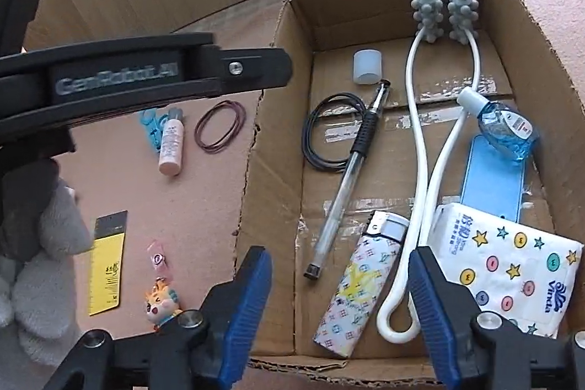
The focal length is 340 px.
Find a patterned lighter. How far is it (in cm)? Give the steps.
Location: (358, 294)
Edges: (343, 273), (381, 291)
Apparent size = √((381 − 343)² + (291 − 273)²) = 42 px
Physical size ≈ 2.2 cm
Distance = focal length × physical size / apparent size = 340 × 2.2 / 42 = 17.8 cm
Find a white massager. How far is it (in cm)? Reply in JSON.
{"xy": [422, 174], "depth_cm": 19.1}
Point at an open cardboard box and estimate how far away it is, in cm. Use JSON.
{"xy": [271, 164], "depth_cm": 19.2}
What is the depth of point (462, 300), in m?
0.083
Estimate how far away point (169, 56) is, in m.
0.078
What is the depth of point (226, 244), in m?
0.227
